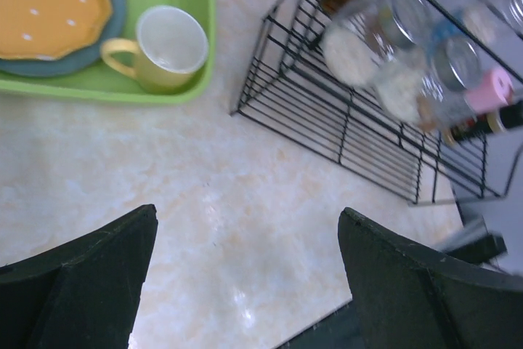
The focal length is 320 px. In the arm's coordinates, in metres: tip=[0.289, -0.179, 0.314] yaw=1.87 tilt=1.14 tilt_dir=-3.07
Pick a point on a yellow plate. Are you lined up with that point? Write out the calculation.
Yellow plate: pixel (36, 29)
Where the gripper would land if lowered vertically: (146, 233)
Offset right in the image ≈ -0.148 m
Offset up in the image ≈ 0.235 m
Image right, in the arm's axes = (cos(yaw), sin(yaw)) = (cos(1.87), sin(1.87)) = (-0.295, 0.956)
Image up, in the arm's axes = (-sin(yaw), cos(yaw)) = (-0.956, -0.295)
Move = offset right × image right + offset up × image up = -0.148 × (-0.295, 0.956) + 0.235 × (-0.956, -0.295) = (-0.181, -0.211) m
Target = tip + move = (0.289, -0.179) + (-0.181, -0.211) = (0.108, -0.390) m
Distance to move = √((-0.181)² + (-0.211)²) = 0.278 m
Lined up (within 0.02 m)? 0.278 ≥ 0.02, so no
